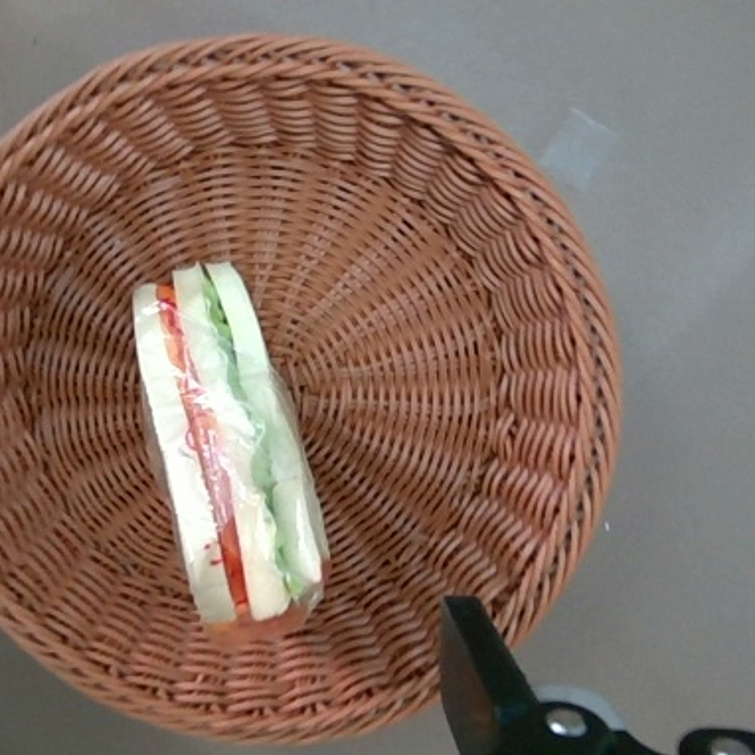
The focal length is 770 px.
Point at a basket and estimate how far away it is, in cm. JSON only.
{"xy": [24, 240], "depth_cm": 33.5}
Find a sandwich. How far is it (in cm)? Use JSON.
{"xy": [228, 459], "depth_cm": 27.2}
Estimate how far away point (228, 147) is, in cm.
34.6
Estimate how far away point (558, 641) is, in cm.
36.9
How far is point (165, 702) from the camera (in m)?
0.330
